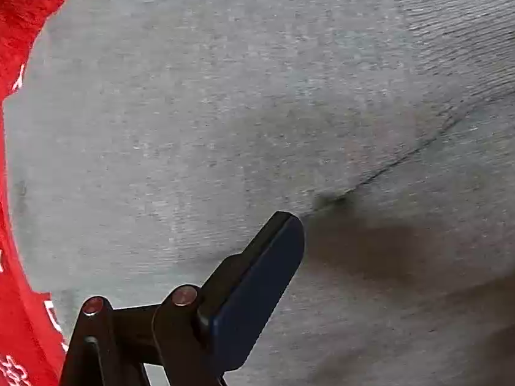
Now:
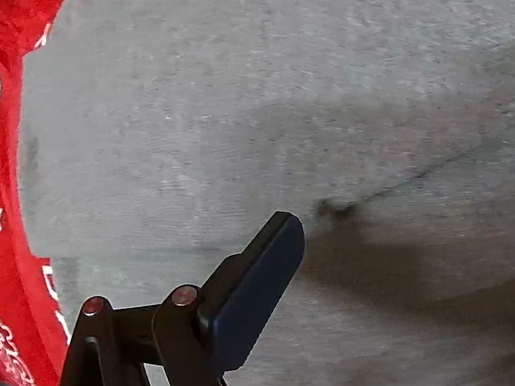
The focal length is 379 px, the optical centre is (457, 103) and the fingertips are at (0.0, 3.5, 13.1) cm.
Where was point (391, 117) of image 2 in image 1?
[335, 128]
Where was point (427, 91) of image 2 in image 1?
[366, 99]
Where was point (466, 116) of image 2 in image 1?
[405, 120]
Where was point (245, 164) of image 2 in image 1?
[209, 186]
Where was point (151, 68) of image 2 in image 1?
[120, 101]
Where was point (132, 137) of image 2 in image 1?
[110, 169]
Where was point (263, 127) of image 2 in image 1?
[220, 149]
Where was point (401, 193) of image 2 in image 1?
[351, 201]
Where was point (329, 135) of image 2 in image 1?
[280, 151]
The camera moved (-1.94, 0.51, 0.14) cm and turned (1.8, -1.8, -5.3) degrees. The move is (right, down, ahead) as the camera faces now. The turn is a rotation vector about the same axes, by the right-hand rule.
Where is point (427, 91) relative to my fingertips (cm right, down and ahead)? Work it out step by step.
Match in image 1: (366, 99)
Lens distortion: small
Without the rotation = (366, 99) rotated by (-1.8, 1.8, 5.3) degrees = (379, 103)
Parallax in x = 379 − 427 = -48 px
Pixels from centre = 379 − 457 = -78 px
Depth = (focal length × move right − pixels from centre × move ahead) / parallax = (379 × (-1.94) − (-78) × 0.14) / (-48) = (-735.26 − (-10.92)) / (-48) = -724.34 / (-48) = 15.1 cm
Right of the camera = (x − centre x) × depth / focal length = (427 − 457) × 15.1 / 379 = -1.2 cm
Down from the camera = (y − centre y) × depth / focal length = (91 − 103) × 15.1 / 379 = -0.5 cm
From the fingertips = (right, down, depth) − fingertips = (-1.2, -0.5, 15.1) − (0.0, 3.5, 13.1) = (-1.2, -4.0, 2.0) cm
If I closed now, would that point be between the fingertips? no
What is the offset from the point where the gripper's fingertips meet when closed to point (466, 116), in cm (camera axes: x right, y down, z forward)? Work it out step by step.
Match in image 1: (405, 120)
Lens distortion: small
Without the rotation = (405, 120) rotated by (-1.8, 1.8, 5.3) degrees = (415, 128)
Parallax in x = 415 − 466 = -51 px
Pixels from centre = 415 − 457 = -42 px
Depth = (focal length × move right − pixels from centre × move ahead) / parallax = (379 × (-1.94) − (-42) × 0.14) / (-51) = (-735.26 − (-5.88)) / (-51) = -729.38 / (-51) = 14.3 cm
Right of the camera = (x − centre x) × depth / focal length = (466 − 457) × 14.3 / 379 = 0.3 cm
Down from the camera = (y − centre y) × depth / focal length = (116 − 103) × 14.3 / 379 = 0.5 cm
From the fingertips = (right, down, depth) − fingertips = (0.3, 0.5, 14.3) − (0.0, 3.5, 13.1) = (0.3, -3.0, 1.2) cm
If I closed now, would that point be between the fingertips? no
